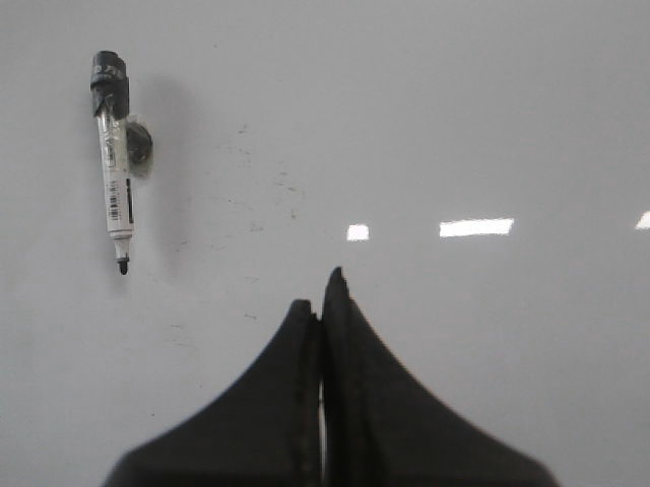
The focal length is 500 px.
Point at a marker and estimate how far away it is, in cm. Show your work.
Pixel: (109, 81)
Edge pixels: (108, 50), (116, 259)
Apparent size = sqrt((116 - 108)^2 + (259 - 50)^2) = 209 px
True size ≈ 13.3 cm
Depth = focal length * true size / apparent size = 500 * 13.3 / 209 = 31.8 cm
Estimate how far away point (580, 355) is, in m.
0.324
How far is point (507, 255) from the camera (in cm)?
33.1
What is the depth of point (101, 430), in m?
0.317
